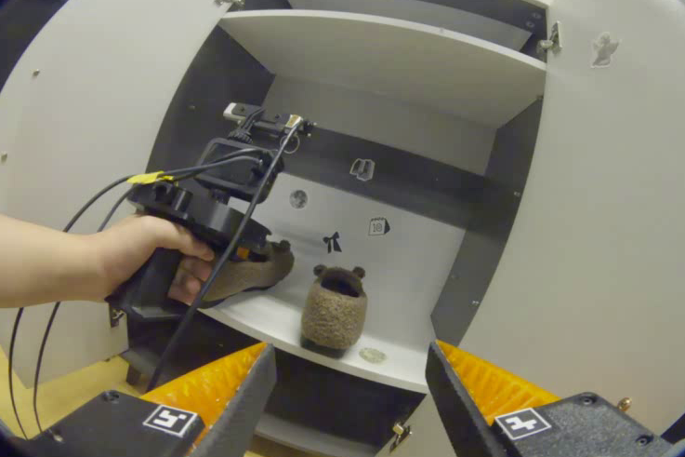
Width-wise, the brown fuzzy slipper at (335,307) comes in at 67 millimetres.
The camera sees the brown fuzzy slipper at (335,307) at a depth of 308 millimetres.
